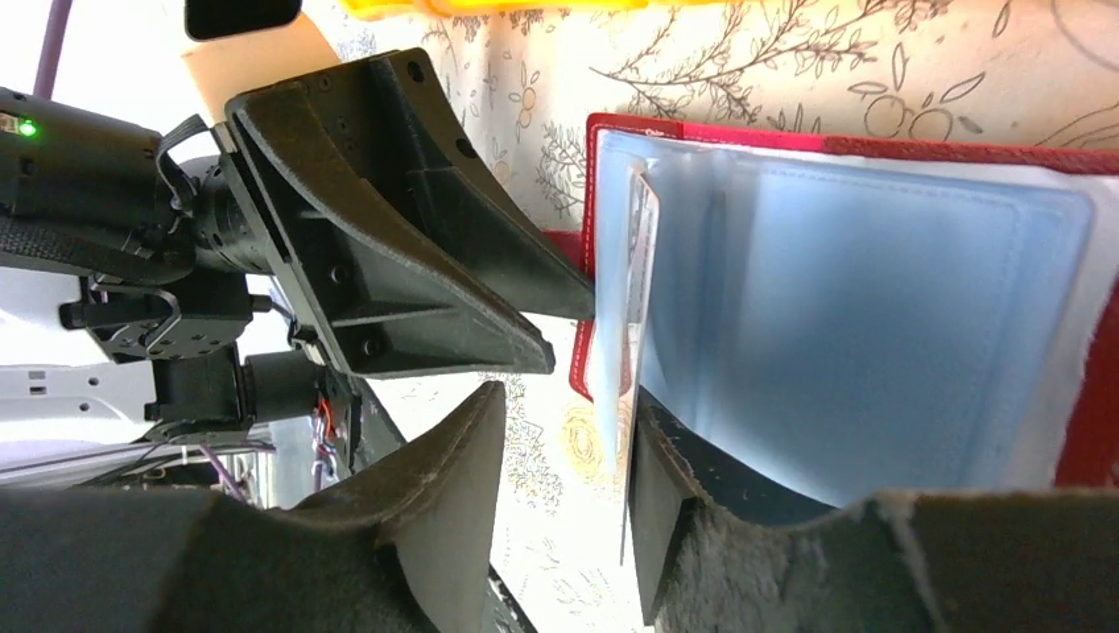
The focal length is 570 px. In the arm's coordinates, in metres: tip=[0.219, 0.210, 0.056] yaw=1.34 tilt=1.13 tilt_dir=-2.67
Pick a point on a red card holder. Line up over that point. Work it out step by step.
Red card holder: pixel (1089, 455)
Where the gripper would land: (681, 372)
Error right in the picture ≈ 0.095 m
Error up in the picture ≈ 0.000 m
Picture right, in the arm's axes = (cos(yaw), sin(yaw)) = (cos(1.34), sin(1.34)) = (0.229, 0.973)
Picture up, in the arm's axes = (-sin(yaw), cos(yaw)) = (-0.973, 0.229)
Move = error right × picture right + error up × picture up = 0.095 × (0.229, 0.973) + 0.000 × (-0.973, 0.229) = (0.022, 0.092) m
Goal = tip + move = (0.219, 0.210) + (0.022, 0.092) = (0.241, 0.302) m
Distance to move = √(0.022² + 0.092²) = 0.095 m
Lined up before the move (within 0.02 m)? 0.095 ≥ 0.02, so no
